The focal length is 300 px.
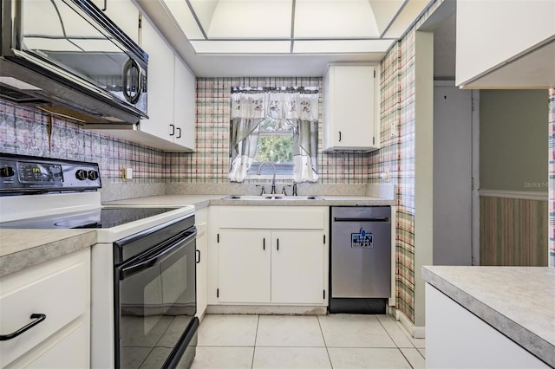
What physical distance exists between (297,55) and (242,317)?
217 cm

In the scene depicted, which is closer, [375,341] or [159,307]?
[159,307]

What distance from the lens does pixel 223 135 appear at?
9.94 feet

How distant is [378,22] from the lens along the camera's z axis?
2.22 metres

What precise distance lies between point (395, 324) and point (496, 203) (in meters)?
1.92

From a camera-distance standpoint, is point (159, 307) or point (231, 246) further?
point (231, 246)

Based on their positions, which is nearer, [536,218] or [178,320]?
[178,320]

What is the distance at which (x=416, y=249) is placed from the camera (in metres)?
2.04

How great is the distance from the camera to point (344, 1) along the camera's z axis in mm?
2271

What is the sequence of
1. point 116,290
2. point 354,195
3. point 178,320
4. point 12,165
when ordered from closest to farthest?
1. point 116,290
2. point 12,165
3. point 178,320
4. point 354,195

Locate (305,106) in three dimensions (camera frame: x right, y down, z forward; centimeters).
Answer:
(28, -78, 299)

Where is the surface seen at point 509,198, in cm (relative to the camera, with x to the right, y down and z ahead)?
(233, 14, 297)

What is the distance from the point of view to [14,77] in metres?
1.01

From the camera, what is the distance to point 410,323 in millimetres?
2055

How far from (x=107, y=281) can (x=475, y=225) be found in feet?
12.3

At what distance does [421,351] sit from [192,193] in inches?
90.8

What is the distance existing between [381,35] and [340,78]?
1.58 ft

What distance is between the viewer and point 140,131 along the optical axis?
5.84 ft

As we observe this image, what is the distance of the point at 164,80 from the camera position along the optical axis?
83.1 inches

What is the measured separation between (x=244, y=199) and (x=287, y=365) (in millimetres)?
1190

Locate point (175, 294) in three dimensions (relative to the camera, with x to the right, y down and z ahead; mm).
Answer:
(-494, 536, 1434)

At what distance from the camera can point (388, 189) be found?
2.42m

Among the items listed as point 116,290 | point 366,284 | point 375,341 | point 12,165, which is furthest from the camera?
point 366,284
